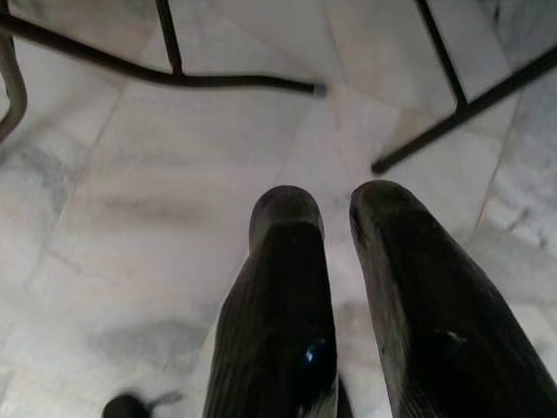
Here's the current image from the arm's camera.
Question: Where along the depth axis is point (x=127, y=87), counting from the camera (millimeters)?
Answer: ~749 millimetres

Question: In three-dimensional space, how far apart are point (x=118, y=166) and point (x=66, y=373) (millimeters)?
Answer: ~339 millimetres

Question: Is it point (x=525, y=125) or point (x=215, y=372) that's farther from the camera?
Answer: point (x=525, y=125)

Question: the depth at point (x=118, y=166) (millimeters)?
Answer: ~718 millimetres

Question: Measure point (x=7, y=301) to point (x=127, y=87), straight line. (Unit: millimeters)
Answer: ~411 millimetres

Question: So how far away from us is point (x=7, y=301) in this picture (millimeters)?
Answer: ~706 millimetres

